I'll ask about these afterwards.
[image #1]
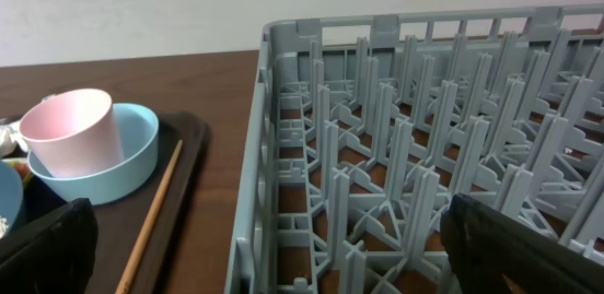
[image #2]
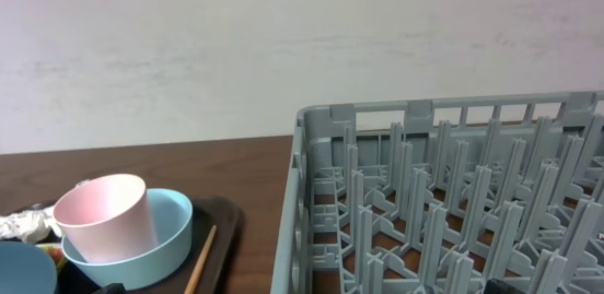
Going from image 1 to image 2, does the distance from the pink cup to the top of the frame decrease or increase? increase
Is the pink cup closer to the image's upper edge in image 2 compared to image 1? no
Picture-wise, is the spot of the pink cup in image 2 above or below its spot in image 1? below
